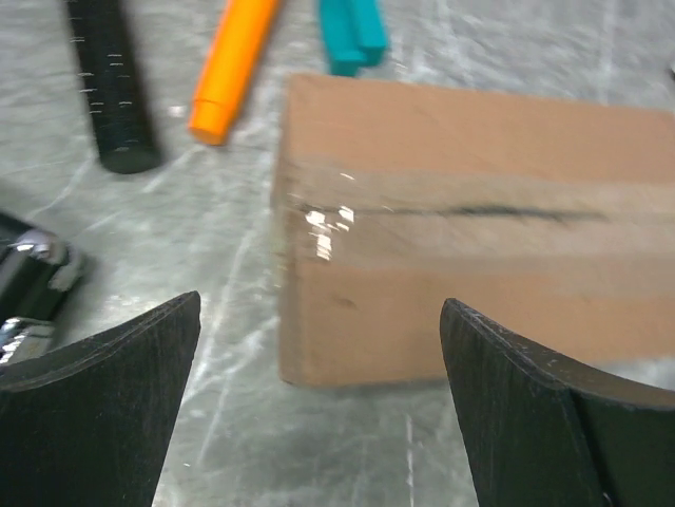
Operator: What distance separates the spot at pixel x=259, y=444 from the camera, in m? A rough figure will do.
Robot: ~0.27 m
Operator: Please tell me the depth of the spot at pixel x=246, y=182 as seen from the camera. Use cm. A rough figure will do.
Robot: ~31 cm
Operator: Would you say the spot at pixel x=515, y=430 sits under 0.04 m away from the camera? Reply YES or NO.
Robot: NO
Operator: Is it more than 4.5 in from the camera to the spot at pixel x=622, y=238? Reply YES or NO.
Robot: YES
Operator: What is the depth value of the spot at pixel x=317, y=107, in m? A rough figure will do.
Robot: ~0.22 m
